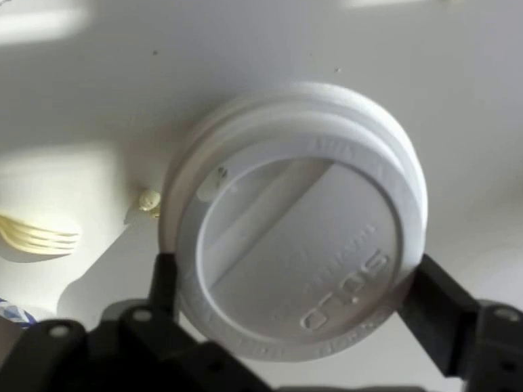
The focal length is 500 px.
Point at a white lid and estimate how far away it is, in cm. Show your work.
Pixel: (295, 236)
Edge pixels: (293, 85), (293, 361)
Size in the image = 361 - 85 = 276 px
Physical size ≈ 9.0 cm
Depth = focal length * physical size / size in the image = 500 * 9.0 / 276 = 16.3 cm
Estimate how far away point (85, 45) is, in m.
0.298
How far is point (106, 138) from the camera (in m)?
0.330
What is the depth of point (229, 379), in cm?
9.0
